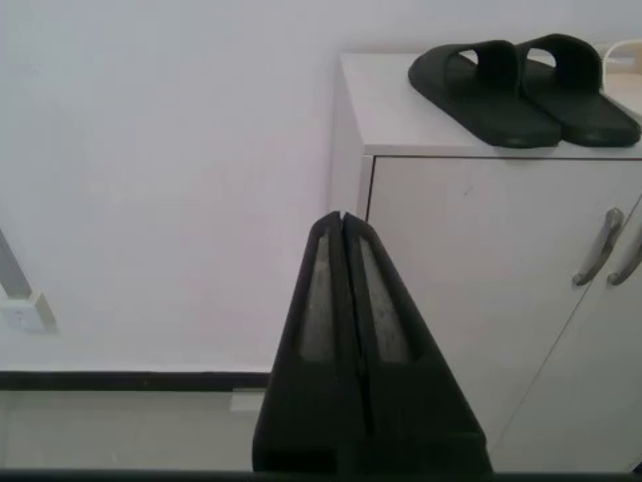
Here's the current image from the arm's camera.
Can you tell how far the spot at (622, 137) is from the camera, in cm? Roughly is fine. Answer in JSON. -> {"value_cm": 28}
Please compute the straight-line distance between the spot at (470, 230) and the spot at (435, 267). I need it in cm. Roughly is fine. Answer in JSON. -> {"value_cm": 4}
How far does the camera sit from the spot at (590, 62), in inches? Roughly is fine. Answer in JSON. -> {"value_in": 13}
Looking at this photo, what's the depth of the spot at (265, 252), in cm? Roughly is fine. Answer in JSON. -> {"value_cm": 59}
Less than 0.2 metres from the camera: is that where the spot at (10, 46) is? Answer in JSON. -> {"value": false}
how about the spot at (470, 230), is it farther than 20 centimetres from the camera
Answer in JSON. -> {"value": true}
